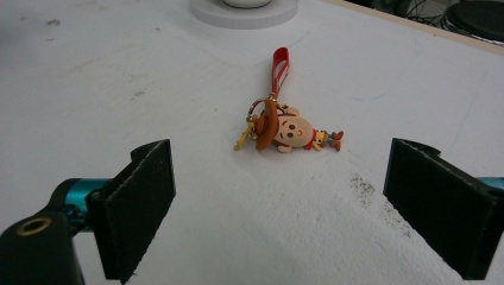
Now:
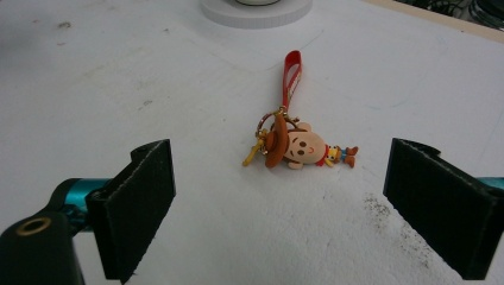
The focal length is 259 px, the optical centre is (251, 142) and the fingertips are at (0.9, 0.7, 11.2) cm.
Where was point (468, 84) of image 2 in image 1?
[442, 80]
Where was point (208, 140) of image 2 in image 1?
[200, 127]
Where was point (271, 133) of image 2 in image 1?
[262, 118]
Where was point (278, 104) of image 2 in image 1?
[268, 93]
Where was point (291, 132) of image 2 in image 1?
[281, 116]
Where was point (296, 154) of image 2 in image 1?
[286, 137]
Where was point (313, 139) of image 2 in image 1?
[301, 123]
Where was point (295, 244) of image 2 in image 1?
[286, 220]
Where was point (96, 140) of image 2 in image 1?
[88, 128]
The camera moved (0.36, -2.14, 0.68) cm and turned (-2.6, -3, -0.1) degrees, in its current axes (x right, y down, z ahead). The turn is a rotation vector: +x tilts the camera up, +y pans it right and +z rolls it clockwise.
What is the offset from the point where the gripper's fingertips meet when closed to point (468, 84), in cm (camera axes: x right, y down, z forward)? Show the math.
Match in image 1: (442, 80)
Lens distortion: small
Without the rotation = (442, 80) rotated by (2.6, 3, 0.1) degrees = (466, 65)
Shift in y = 65 - 84 = -19 px
Pixels from centre = 65 - 142 = -77 px
Depth = (focal length * move down - pixels from centre * move ahead) / shift = (259 * (-2.14) - (-77) * 0.68) / (-19) = (-554.26 - (-52.36)) / (-19) = -501.9 / (-19) = 26.4 cm
Right of the camera: about 22.4 cm
Down from the camera: about -5.9 cm
From the fingertips = (right, down, depth) - fingertips = (22.4, -5.9, 26.4) - (0.9, 0.7, 11.2) = (21.5, -6.6, 15.2) cm
Between the fingers? no
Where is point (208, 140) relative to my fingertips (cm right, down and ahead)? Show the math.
Match in image 1: (200, 127)
Lens distortion: small
Without the rotation = (200, 127) rotated by (2.6, 3, 0.1) degrees = (214, 115)
Shift in y = 115 - 140 = -25 px
Pixels from centre = 115 - 142 = -27 px
Depth = (focal length * move down - pixels from centre * move ahead) / shift = (259 * (-2.14) - (-27) * 0.68) / (-25) = (-554.26 - (-18.36)) / (-25) = -535.9 / (-25) = 21.4 cm
Right of the camera = (x - centre x) * depth / focal length = (208 - 251) * 21.4 / 259 = -3.6 cm
Down from the camera = (y - centre y) * depth / focal length = (140 - 142) * 21.4 / 259 = -0.2 cm
From the fingertips = (right, down, depth) - fingertips = (-3.6, -0.2, 21.4) - (0.9, 0.7, 11.2) = (-4.5, -0.9, 10.2) cm
Between the fingers? no
